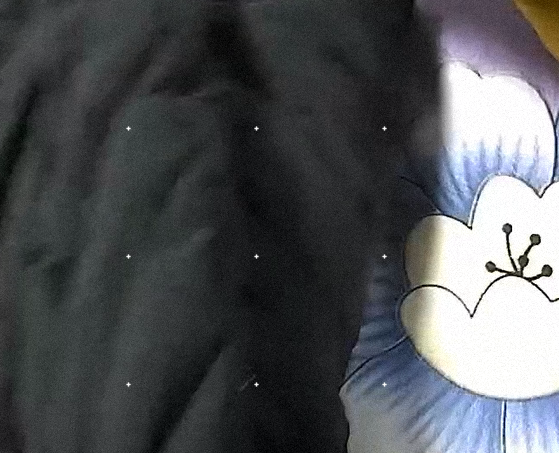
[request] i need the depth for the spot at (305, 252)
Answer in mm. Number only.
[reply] 131
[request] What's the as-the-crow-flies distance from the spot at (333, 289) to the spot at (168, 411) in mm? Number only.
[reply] 51
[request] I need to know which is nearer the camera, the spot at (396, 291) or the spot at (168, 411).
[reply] spot at (168, 411)
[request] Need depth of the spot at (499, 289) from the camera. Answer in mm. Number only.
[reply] 147
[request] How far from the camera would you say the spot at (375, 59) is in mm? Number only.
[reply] 149
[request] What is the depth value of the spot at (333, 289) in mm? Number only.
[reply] 132
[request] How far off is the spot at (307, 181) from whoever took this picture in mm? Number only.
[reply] 136
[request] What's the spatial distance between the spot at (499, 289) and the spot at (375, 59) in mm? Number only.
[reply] 76
